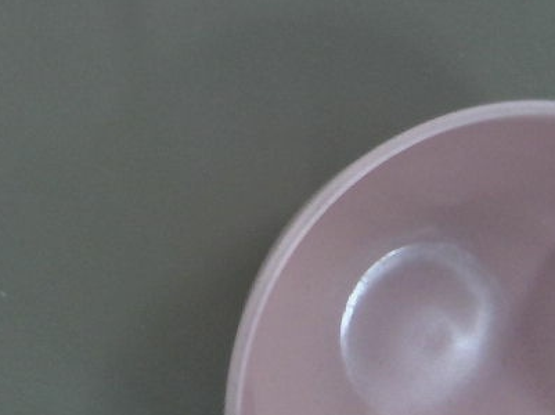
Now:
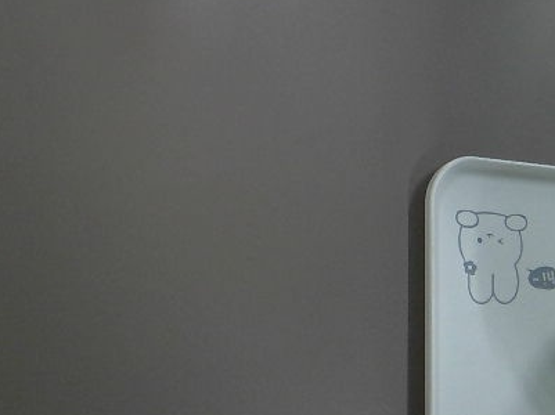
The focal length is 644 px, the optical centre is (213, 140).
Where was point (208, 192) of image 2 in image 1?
out of view
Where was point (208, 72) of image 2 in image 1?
out of view
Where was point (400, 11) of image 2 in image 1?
out of view
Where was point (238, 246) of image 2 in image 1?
out of view
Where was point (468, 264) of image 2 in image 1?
out of view
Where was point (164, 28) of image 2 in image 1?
out of view
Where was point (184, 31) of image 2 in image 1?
out of view
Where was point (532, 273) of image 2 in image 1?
out of view
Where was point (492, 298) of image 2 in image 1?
out of view
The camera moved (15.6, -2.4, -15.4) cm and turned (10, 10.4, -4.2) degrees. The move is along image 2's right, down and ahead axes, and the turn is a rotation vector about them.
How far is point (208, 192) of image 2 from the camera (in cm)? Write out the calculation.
In image 1: out of view, so can't triangulate
Depth by eye ≈ 39.5 cm
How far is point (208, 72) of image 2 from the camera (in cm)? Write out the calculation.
In image 1: out of view, so can't triangulate
Depth by eye ≈ 40.6 cm
